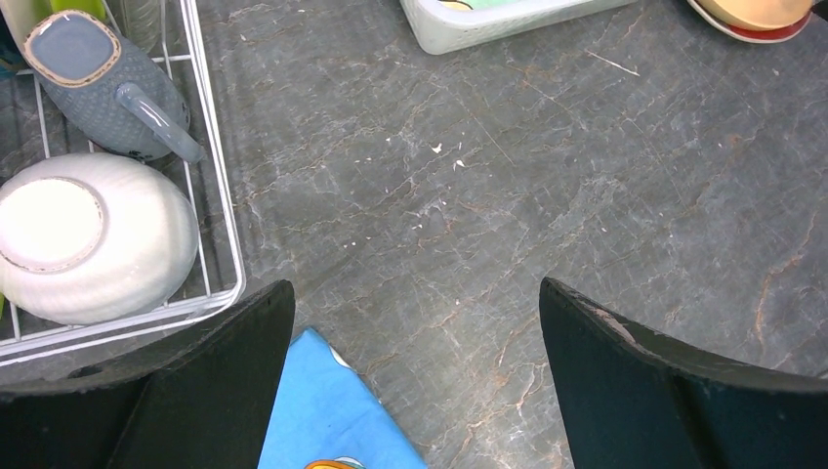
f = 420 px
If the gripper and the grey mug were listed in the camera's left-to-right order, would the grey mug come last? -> no
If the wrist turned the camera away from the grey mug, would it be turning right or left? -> right
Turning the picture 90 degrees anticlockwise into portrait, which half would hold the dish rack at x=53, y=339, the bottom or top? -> bottom
